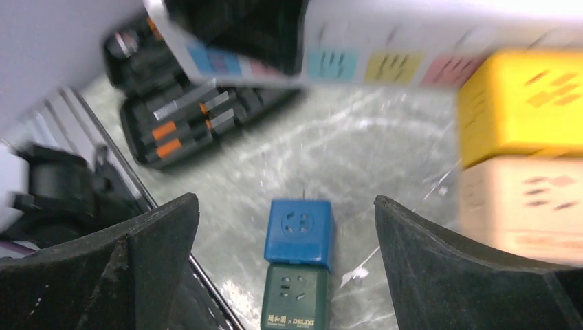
- remaining stroke from the fingertips to the blue plug cube: 5.1 centimeters.
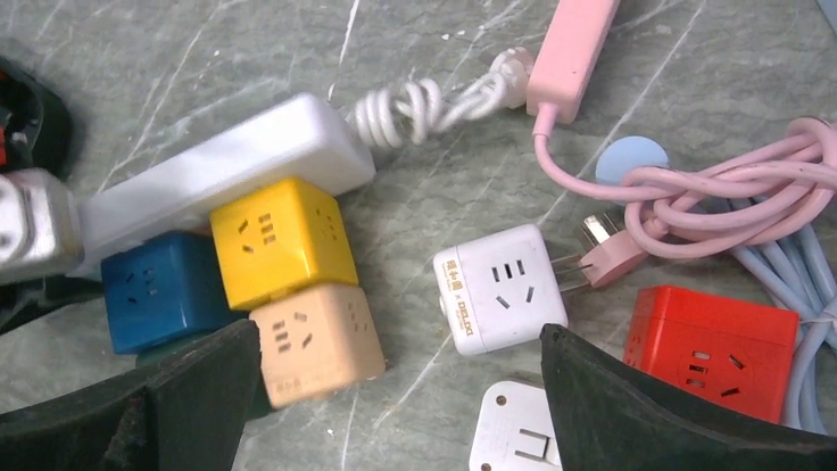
- remaining stroke from the fingertips to the blue plug cube at (x=165, y=298): 8.8 centimeters.
